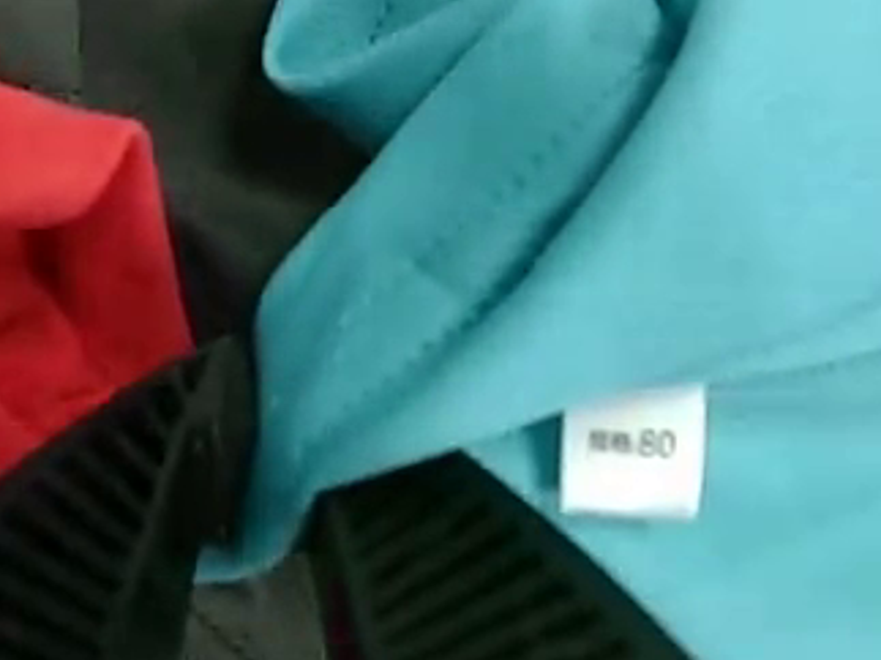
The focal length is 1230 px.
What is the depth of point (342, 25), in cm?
14.5
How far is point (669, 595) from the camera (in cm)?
14.8
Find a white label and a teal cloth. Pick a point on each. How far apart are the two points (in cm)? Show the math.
White label: at (634, 445), depth ≈ 13.0 cm
Teal cloth: at (827, 140), depth ≈ 12.3 cm
Offset in the image plane ≈ 3.6 cm
Depth offset = 13.0 - 12.3 = 0.7 cm
Total distance = √(offset in the image plane² + depth offset²) = √(3.6² + 0.7²) = 3.7 cm
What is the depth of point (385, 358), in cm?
12.1
